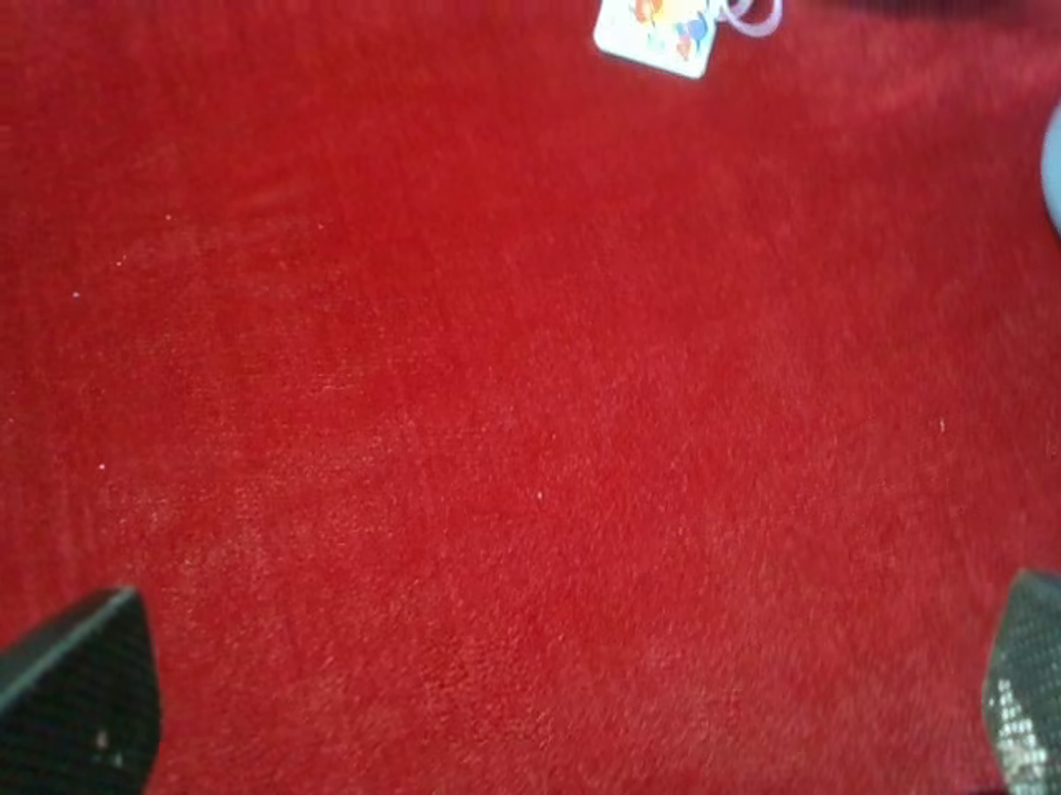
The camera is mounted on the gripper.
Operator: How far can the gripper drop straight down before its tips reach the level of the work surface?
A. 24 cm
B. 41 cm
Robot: A
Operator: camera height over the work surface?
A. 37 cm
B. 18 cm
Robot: A
